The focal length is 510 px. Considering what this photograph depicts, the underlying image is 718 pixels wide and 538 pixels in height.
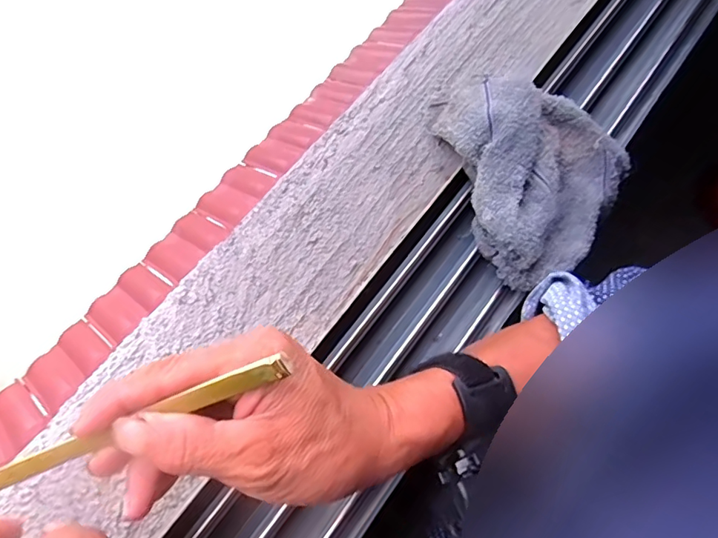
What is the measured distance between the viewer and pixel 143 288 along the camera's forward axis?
55.29 inches

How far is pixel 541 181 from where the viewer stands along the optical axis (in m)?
0.388

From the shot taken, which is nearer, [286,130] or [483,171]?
[483,171]

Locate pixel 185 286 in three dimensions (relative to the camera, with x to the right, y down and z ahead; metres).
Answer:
(-0.129, 0.013, 0.381)

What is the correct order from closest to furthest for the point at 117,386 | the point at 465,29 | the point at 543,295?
the point at 117,386 → the point at 543,295 → the point at 465,29

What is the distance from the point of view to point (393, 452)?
0.825 ft

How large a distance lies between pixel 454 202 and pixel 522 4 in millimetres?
253

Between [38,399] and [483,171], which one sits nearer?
[483,171]

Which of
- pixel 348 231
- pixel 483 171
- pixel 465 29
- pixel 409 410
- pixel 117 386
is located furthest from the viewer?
pixel 465 29

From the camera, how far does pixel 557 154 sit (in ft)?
1.357

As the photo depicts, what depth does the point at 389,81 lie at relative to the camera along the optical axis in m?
0.460

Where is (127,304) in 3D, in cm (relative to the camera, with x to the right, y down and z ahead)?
(-62.5, 9.5, 138.7)

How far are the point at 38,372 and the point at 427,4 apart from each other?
176.5cm

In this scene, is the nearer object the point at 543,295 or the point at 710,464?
the point at 710,464

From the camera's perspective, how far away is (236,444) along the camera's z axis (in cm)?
21.7

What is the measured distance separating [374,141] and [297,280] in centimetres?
14.0

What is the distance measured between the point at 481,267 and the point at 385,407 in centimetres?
17.7

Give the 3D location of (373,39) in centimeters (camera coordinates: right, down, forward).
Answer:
(5.2, -83.0, 185.6)

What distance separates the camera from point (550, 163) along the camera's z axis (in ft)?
1.291

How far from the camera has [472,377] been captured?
0.282 metres

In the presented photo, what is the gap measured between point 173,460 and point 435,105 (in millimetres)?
349

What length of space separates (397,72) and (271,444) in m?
0.359

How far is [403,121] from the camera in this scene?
451mm
